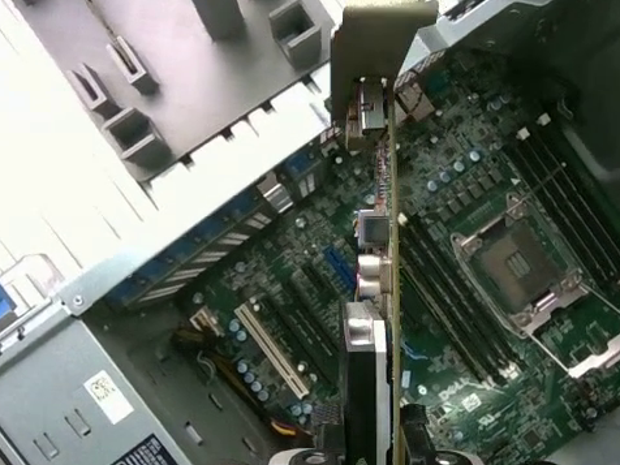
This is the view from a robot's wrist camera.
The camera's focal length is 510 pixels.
I'd like to know which is nearer the camera: point (x=55, y=229) or point (x=499, y=39).
point (x=499, y=39)
How far into the scene is point (x=21, y=46), counting from the camera in mm? A rough figure will do.
447 millimeters
How far into the scene is point (x=20, y=219), counting from the camera in mm? A rough figure will do.
439 millimeters
If I'm looking through this camera, how far away is point (x=408, y=175) in mm? A rough figure will do.
409 millimeters
How far into the scene is point (x=315, y=331), counting from the camera in mm? A rough figure will do.
406 millimeters
Would you say point (x=453, y=121) lies more than 200 millimeters from where the camera is?
yes
How far would I have to move to get from point (x=55, y=229) to point (x=315, y=331) in a straight line in mm? A rough figure will do.
232 millimeters
how far apart point (x=453, y=121) and point (x=499, y=39)
Report lengths in mm. A rough figure will do.
85 millimeters
